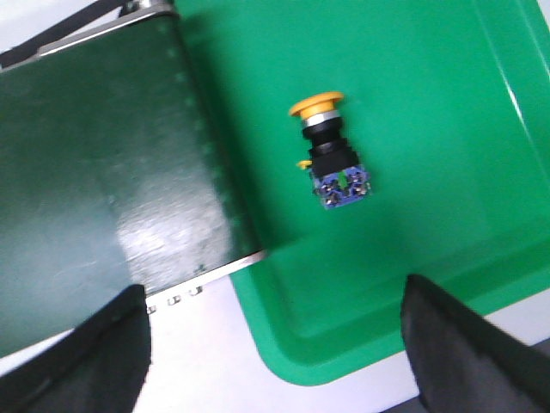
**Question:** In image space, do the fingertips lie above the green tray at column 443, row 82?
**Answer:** No.

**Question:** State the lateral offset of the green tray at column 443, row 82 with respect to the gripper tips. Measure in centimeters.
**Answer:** 12.3 cm right.

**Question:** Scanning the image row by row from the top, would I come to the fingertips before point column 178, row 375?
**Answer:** Yes.

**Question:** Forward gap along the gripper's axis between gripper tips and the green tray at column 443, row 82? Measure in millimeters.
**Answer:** 231 mm.

